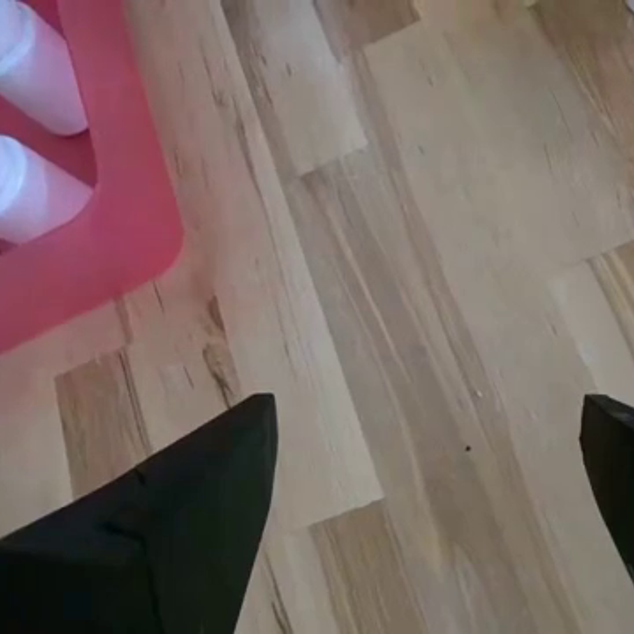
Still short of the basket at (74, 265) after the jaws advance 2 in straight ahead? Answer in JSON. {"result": true}
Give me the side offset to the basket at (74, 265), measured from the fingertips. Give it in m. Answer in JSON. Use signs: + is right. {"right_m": -0.137}
